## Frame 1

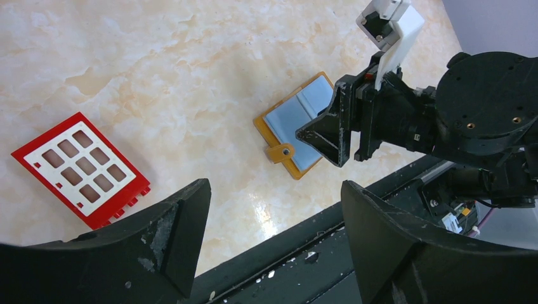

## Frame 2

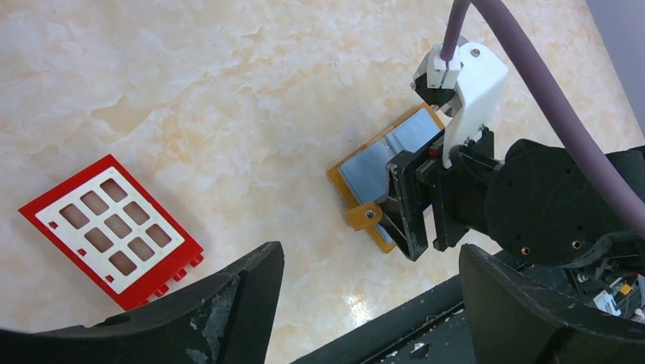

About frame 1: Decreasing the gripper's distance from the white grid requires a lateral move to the left.
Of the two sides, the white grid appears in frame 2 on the left.
